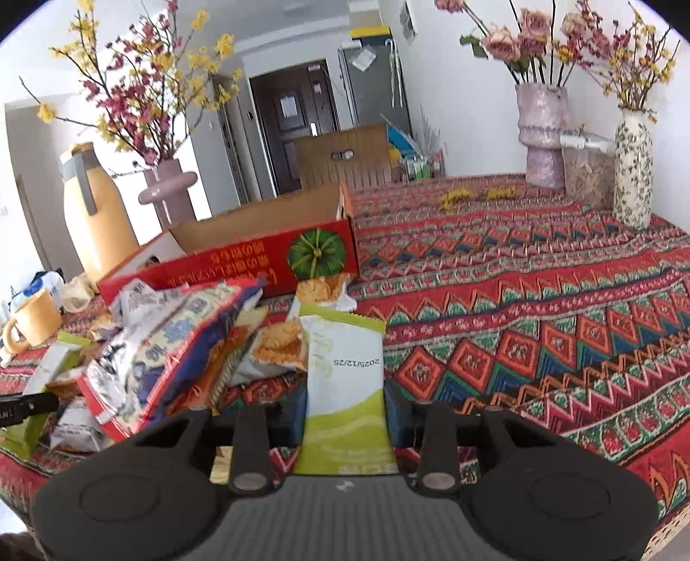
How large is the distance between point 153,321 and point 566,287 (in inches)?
13.50

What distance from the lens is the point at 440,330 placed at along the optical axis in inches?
9.26

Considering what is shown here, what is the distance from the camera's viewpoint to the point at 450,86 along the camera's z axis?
4.484ft

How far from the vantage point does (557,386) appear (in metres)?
0.163

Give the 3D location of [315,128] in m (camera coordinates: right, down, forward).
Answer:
(-0.453, -2.746, 4.260)

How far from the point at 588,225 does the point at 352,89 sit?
117.52 inches

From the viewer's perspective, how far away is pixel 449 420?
8.2 cm

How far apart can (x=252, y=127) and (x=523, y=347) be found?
4611 mm

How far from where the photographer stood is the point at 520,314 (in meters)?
0.228

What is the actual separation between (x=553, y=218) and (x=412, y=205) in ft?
0.827

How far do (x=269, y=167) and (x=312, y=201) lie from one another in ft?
15.097

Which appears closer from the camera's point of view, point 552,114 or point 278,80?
point 552,114

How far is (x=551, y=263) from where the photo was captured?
0.953 ft

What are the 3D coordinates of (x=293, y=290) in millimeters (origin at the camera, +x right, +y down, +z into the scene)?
(-54, -22, 330)

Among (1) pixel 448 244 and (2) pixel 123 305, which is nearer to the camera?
(2) pixel 123 305

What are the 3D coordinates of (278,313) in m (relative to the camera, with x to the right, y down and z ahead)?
(-0.065, 0.002, 0.305)

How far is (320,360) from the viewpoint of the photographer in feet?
0.417

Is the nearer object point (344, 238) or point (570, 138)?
point (344, 238)

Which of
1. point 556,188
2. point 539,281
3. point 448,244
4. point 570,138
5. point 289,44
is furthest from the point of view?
point 289,44

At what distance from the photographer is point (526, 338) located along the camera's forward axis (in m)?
0.206

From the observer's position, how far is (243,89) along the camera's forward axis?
343.5 centimetres

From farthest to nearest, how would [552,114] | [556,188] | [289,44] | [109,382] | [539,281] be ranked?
[289,44]
[556,188]
[552,114]
[539,281]
[109,382]

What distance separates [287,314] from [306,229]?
0.082m
